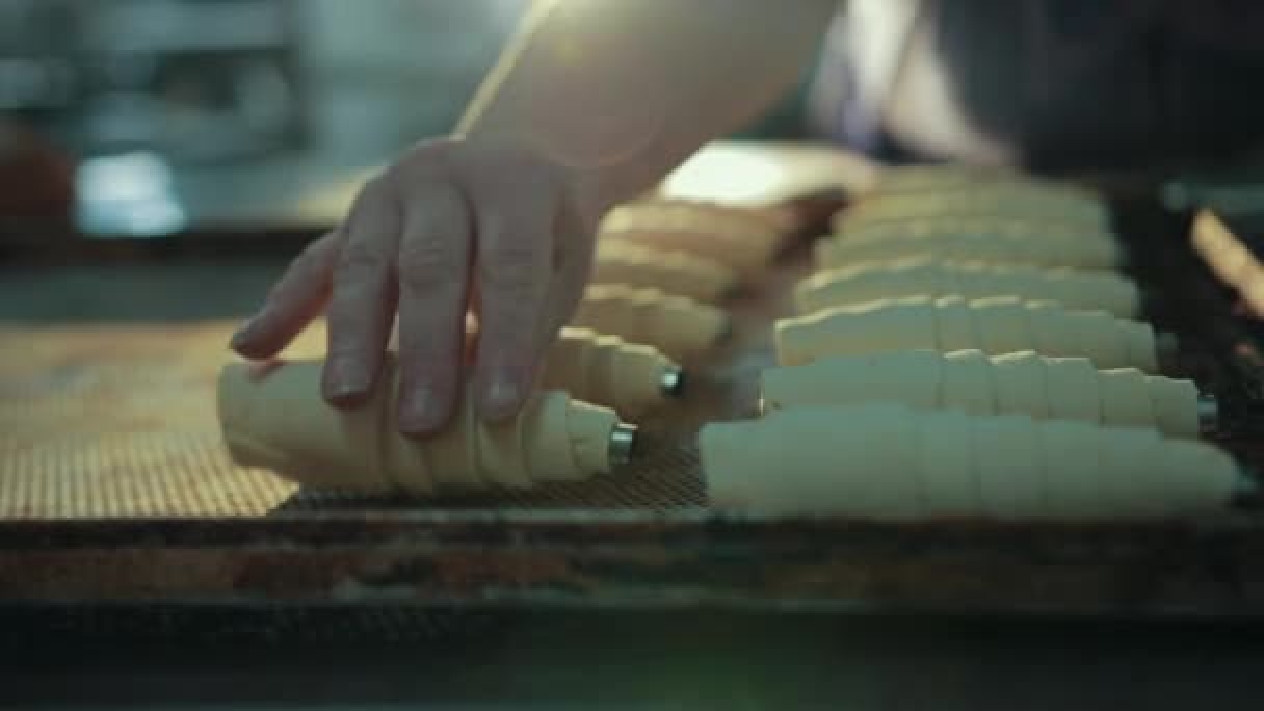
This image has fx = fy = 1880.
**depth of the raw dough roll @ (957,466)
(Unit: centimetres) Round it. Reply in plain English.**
The raw dough roll @ (957,466) is at a depth of 51 cm.

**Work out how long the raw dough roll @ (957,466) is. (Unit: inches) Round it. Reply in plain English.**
A ruler laid along the raw dough roll @ (957,466) would read about 6 in.

